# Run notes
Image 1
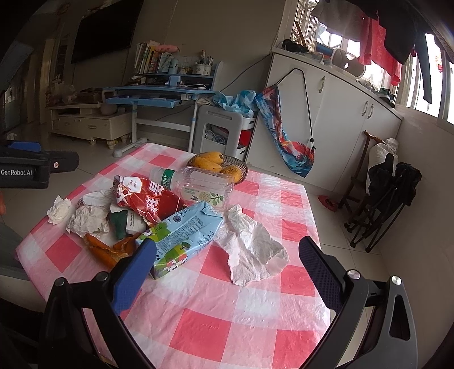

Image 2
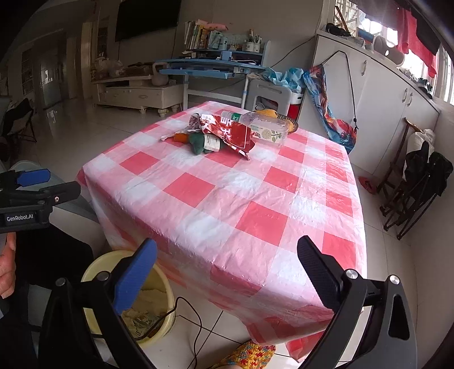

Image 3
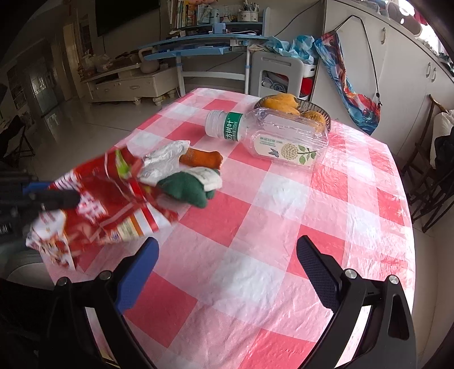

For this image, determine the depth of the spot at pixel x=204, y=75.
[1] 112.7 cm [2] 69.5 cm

1

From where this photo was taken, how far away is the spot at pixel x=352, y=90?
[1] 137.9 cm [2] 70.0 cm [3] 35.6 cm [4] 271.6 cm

2

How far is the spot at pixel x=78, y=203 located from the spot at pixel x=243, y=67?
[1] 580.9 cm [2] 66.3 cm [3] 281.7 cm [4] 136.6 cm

4

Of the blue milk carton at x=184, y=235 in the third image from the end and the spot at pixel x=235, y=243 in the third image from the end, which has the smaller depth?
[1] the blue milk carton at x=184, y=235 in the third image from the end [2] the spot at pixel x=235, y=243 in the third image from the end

1

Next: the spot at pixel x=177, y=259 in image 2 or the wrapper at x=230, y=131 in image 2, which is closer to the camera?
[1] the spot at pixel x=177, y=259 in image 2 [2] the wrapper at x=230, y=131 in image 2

1

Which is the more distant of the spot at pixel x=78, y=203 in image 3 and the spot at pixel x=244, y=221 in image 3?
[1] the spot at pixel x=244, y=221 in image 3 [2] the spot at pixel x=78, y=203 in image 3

1

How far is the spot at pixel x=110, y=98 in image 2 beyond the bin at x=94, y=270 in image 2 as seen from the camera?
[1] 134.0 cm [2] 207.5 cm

1

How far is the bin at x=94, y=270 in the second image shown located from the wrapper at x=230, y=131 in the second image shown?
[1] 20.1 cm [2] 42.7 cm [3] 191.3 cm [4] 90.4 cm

2

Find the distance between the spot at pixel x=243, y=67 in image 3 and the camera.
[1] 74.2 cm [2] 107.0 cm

2

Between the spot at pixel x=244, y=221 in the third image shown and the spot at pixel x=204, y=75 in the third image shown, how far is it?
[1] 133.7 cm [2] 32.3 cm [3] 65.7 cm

1

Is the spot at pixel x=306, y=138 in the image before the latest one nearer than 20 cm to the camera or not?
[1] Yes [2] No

2

